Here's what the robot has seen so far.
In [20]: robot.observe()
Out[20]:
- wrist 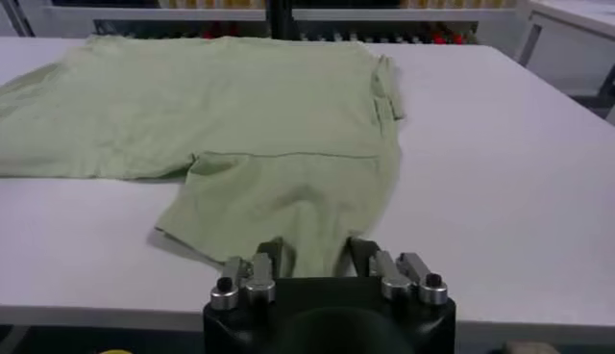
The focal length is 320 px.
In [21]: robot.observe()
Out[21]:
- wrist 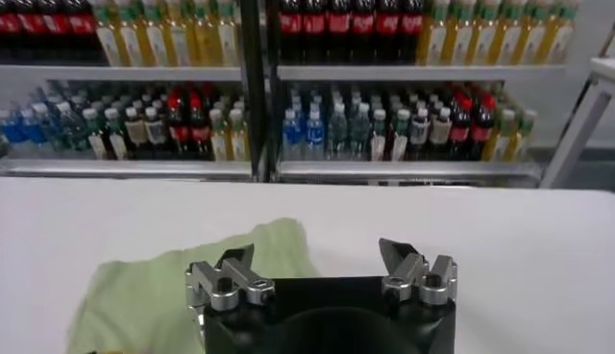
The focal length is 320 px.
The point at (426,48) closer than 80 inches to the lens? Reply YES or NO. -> YES
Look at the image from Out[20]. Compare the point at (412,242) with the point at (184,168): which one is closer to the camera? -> the point at (412,242)
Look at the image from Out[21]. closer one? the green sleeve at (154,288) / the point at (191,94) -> the green sleeve at (154,288)
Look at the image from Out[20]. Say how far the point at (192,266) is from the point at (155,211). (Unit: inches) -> approx. 3.2 inches
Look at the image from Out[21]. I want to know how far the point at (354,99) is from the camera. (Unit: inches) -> approx. 43.4 inches
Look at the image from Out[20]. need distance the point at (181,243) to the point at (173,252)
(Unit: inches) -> approx. 0.4 inches
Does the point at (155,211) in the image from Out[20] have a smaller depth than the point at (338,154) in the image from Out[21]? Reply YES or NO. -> YES
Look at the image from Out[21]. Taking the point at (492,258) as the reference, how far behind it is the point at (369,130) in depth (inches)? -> approx. 32.0 inches
